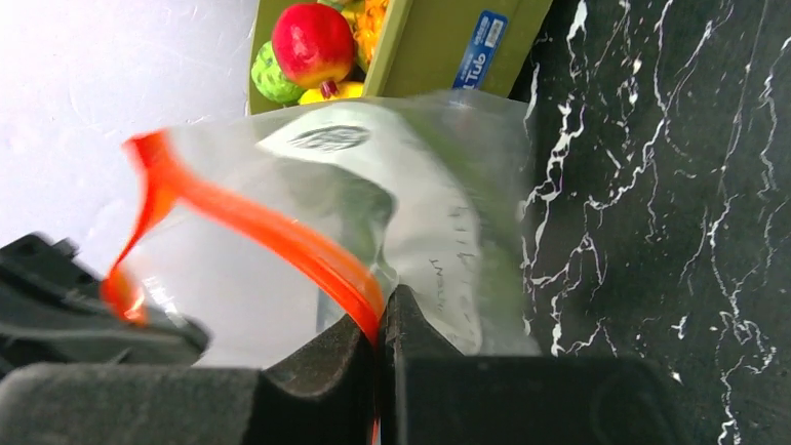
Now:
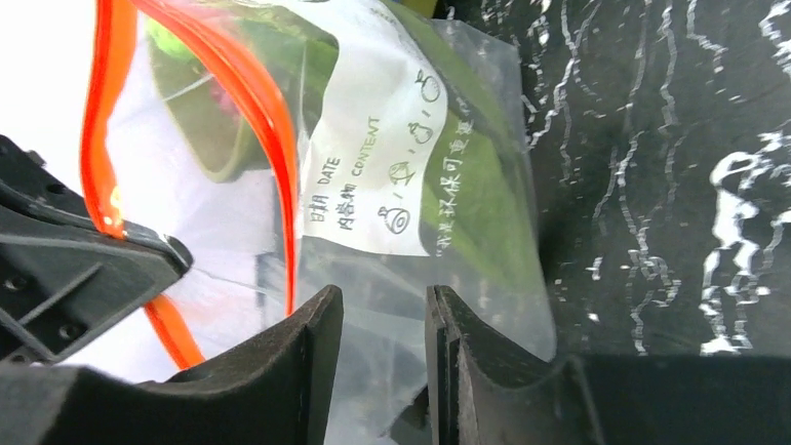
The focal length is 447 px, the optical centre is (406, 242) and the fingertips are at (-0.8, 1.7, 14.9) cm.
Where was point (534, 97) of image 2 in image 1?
[620, 154]
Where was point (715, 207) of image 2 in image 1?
out of view
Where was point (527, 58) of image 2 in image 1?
[616, 116]
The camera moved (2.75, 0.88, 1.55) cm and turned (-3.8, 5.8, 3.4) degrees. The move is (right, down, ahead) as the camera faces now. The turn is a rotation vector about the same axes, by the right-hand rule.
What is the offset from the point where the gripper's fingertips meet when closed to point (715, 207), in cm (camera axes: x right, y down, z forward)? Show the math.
Same point in image 1: out of view, so can't triangulate
Depth by eye ≈ 24.4 cm
Right of the camera ≈ 17.1 cm
Down from the camera ≈ -1.9 cm
From the fingertips = (right, down, depth) − fingertips = (17.1, -1.9, 24.4) − (-0.8, 1.7, 14.9) = (17.9, -3.6, 9.5) cm
Would the fingertips close on that exact spot? no
